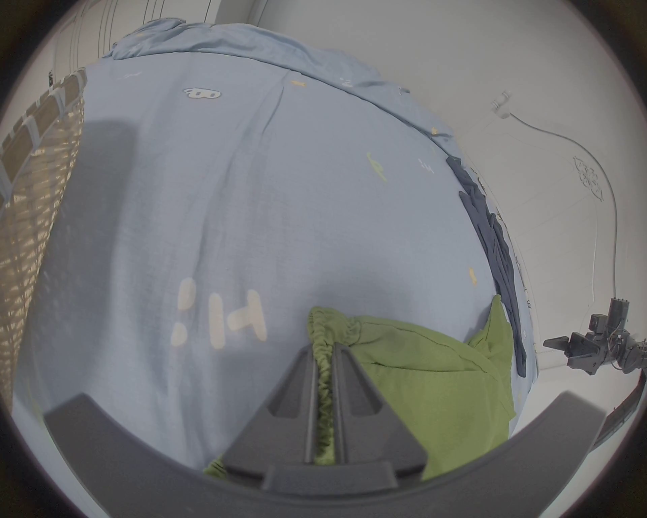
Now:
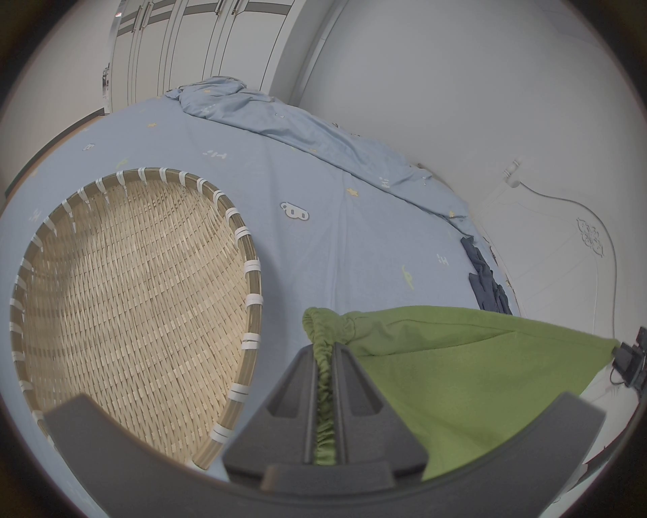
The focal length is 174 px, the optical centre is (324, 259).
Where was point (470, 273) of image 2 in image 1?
[460, 191]
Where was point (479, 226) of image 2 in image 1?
[465, 156]
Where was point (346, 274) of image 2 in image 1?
[262, 144]
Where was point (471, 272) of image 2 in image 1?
[461, 191]
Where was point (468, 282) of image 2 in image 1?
[459, 199]
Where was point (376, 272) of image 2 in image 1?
[321, 150]
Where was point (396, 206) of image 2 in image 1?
[361, 106]
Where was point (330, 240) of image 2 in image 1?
[245, 113]
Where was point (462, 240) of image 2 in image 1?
[448, 159]
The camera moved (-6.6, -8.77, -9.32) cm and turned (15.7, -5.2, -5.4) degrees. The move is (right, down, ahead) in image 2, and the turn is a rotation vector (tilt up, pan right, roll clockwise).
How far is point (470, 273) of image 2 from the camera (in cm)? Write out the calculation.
Match in image 1: (460, 191)
Lens distortion: too large to triangulate
Estimated depth ≈ 46.7 cm
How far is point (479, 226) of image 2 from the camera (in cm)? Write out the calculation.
Match in image 1: (465, 156)
Lens distortion: too large to triangulate
Estimated depth ≈ 92.7 cm
